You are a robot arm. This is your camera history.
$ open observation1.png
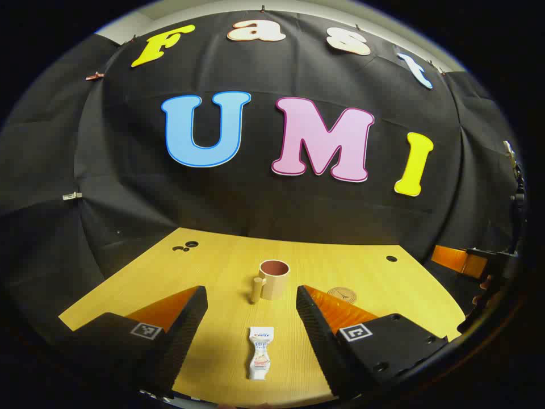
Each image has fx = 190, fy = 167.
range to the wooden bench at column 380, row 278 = 49.2 cm
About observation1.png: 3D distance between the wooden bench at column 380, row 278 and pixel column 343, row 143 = 52.9 cm
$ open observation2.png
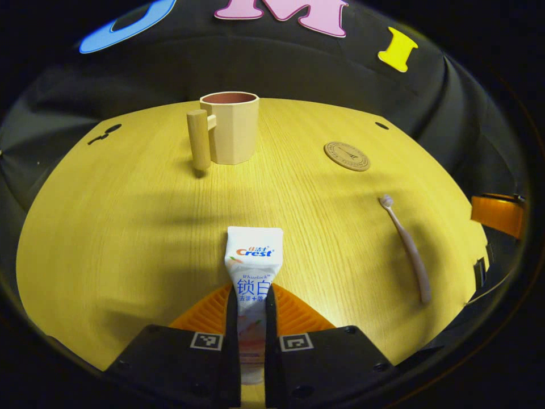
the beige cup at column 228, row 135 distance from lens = 20.1 cm
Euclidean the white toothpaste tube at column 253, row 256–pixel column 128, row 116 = 55.5 cm
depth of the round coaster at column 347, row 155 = 29.8 cm
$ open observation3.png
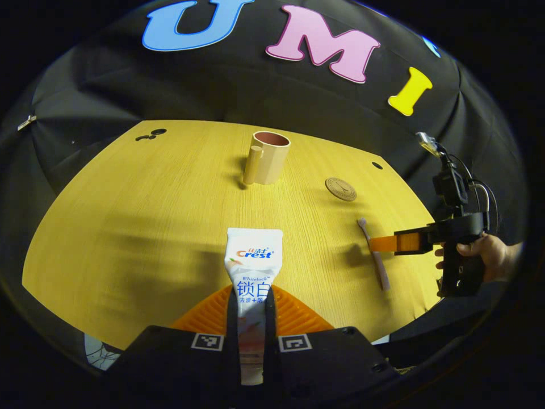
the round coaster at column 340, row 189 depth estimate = 44.1 cm
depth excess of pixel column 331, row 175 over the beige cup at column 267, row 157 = 14.6 cm
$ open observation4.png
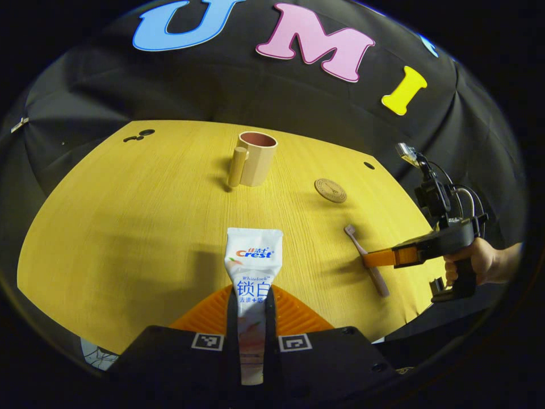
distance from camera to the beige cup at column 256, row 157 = 31.9 cm
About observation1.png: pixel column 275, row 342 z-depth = 26.9 cm
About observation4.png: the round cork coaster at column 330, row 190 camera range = 43.3 cm
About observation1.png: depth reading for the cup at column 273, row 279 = 38.6 cm
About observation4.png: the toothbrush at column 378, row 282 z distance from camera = 26.7 cm
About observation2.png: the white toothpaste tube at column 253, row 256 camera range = 13.5 cm
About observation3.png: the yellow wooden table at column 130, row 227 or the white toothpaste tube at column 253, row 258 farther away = The yellow wooden table
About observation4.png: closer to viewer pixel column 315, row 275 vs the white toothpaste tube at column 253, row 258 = The white toothpaste tube at column 253, row 258
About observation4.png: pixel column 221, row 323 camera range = 8.1 cm
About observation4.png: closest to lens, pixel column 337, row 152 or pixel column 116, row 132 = Pixel column 116, row 132
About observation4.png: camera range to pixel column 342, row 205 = 40.4 cm
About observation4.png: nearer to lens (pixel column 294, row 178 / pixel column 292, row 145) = Pixel column 294, row 178
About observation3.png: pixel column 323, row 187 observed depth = 42.8 cm
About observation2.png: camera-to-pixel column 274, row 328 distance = 7.9 cm
